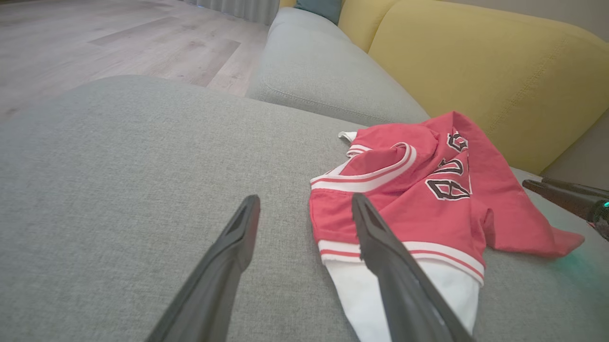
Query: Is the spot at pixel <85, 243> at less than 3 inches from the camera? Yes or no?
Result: no
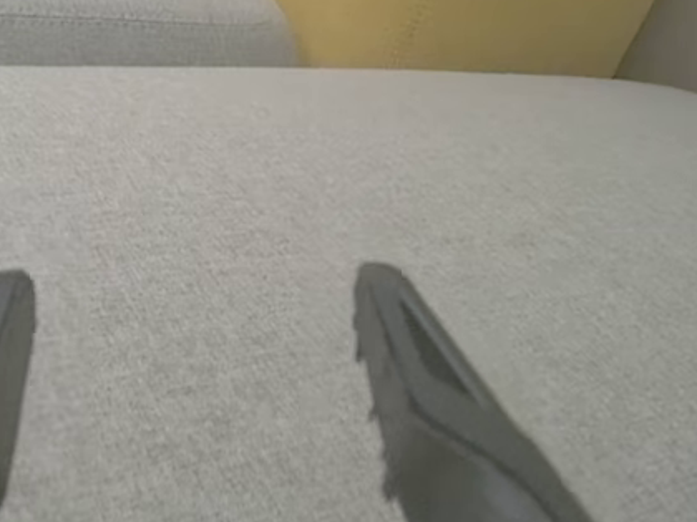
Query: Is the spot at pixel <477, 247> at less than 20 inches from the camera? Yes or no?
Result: yes
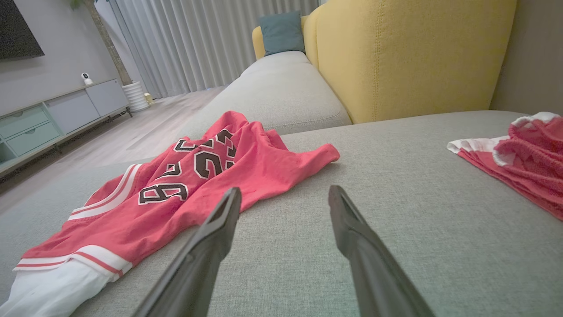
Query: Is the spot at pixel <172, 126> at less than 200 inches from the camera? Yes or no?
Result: yes
